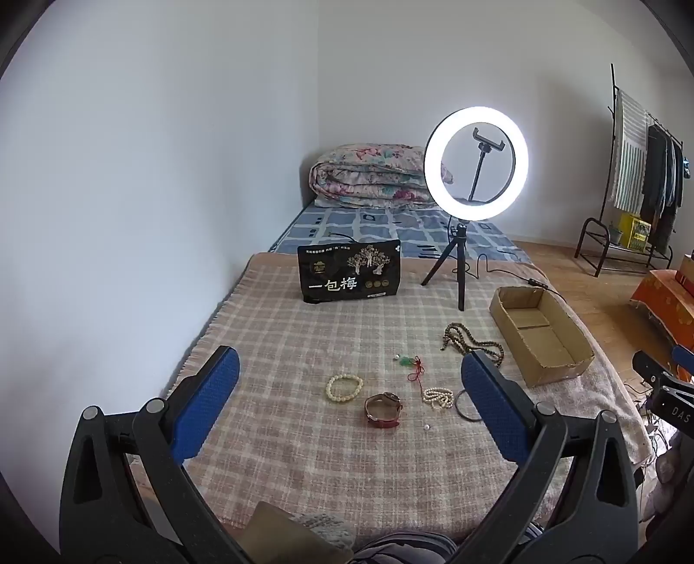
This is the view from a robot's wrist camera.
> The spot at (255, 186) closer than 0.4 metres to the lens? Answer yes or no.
no
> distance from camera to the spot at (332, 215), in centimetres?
126.5 centimetres
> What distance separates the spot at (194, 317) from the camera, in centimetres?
51.4 centimetres
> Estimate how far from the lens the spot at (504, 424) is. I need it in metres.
0.069 metres
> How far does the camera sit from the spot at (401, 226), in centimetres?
114.2 centimetres
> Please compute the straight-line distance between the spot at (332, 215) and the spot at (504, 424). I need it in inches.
49.1 inches
